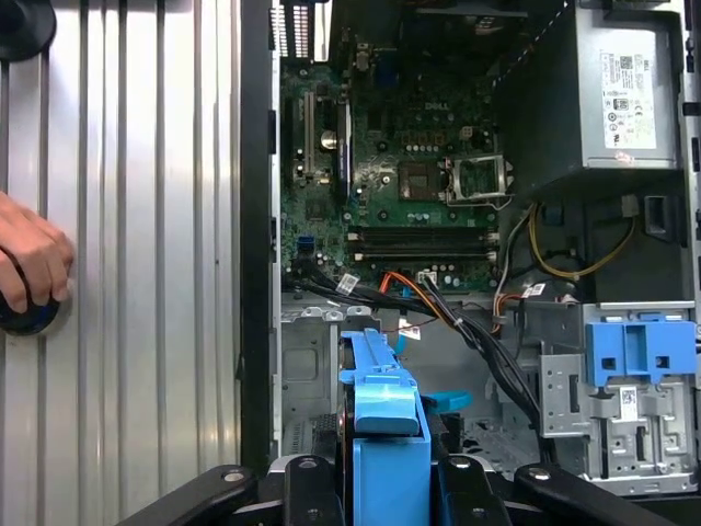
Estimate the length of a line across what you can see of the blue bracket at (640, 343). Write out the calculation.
Actual size: about 4.0 cm
Edges: (639, 320), (643, 376)
Apparent size = sqrt((643 - 639)^2 + (376 - 320)^2) = 56 px
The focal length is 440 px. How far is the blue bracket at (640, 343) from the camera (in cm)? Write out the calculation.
Distance from the camera = focal length * actual size / apparent size = 440 * 4.0 / 56 = 31.4 cm
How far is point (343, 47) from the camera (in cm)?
42.9
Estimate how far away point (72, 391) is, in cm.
44.4
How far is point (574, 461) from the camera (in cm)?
33.1
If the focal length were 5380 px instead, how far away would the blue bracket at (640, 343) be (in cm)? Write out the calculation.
Distance from the camera = focal length * actual size / apparent size = 5380 * 4.0 / 56 = 384.3 cm
